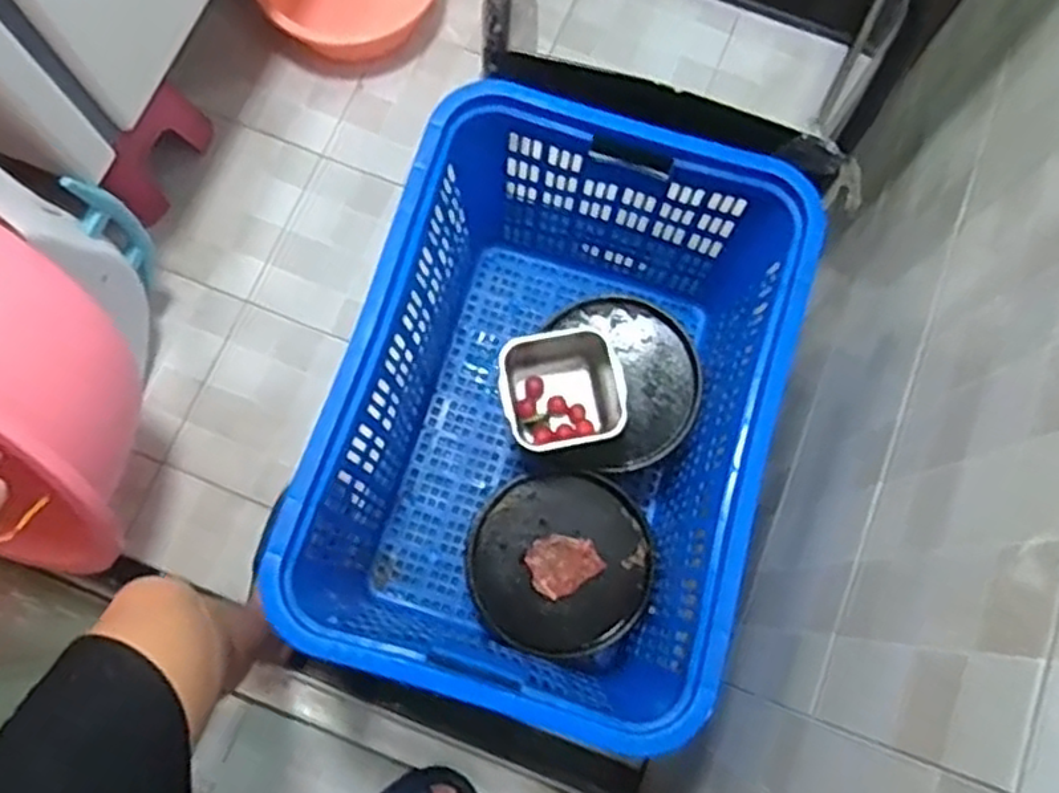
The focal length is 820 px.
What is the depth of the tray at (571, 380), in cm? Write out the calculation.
Edges: (498, 390), (627, 390)
Actual span: about 16.1 cm
Span in the image = 627 - 498 = 129 px
Depth = focal length * actual span / span in the image = 820 * 16.1 / 129 = 102.3 cm
